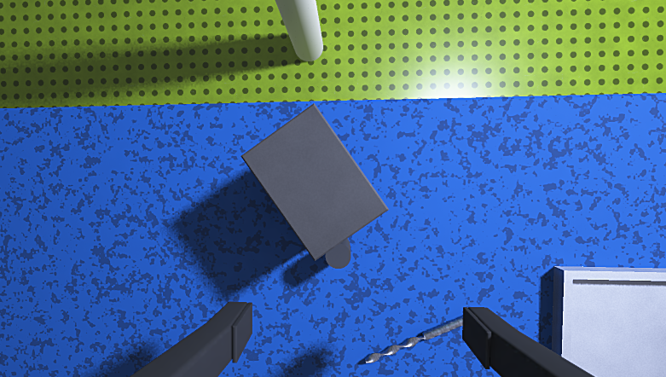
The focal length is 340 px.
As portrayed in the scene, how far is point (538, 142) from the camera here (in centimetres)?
21.9

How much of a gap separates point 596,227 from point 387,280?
0.138 meters

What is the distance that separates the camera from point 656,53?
1.023 metres

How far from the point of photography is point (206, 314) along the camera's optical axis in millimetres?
230

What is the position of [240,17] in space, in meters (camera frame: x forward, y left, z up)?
(1.066, 0.293, 0.538)

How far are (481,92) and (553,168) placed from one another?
36.53 inches

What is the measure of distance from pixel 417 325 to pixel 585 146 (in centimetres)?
15.9

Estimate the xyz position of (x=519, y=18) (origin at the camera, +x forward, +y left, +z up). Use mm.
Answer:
(1035, -569, 517)

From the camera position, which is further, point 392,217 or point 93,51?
point 93,51

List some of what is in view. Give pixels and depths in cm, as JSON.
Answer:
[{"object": "box", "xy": [315, 182], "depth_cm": 16.1}, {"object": "cap", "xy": [339, 255], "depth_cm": 19.5}]

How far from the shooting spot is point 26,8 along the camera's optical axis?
3.579 feet

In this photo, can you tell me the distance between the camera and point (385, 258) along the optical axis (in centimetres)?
22.5

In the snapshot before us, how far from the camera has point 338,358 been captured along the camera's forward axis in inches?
8.96

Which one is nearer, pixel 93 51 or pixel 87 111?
pixel 87 111

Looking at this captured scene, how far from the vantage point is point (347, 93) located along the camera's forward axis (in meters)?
1.060

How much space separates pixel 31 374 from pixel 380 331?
9.70 inches

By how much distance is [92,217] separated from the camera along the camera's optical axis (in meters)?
0.231
